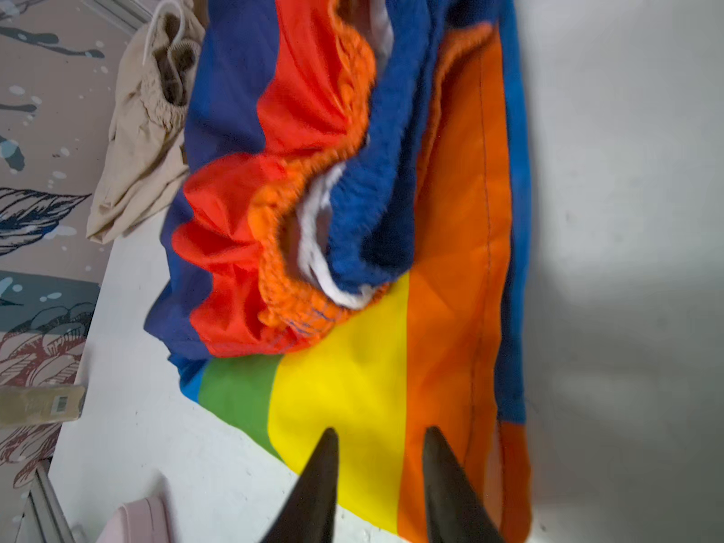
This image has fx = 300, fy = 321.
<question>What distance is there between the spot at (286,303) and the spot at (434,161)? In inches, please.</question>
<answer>The distance is about 3.5 inches.</answer>
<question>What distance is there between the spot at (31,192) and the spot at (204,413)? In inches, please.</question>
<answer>The distance is about 20.6 inches.</answer>
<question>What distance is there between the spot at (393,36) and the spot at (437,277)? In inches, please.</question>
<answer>The distance is about 3.9 inches.</answer>
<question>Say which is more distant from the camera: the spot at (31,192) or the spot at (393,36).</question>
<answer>That's the spot at (31,192).</answer>
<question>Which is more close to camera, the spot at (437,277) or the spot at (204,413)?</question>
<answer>The closer one is the spot at (437,277).</answer>
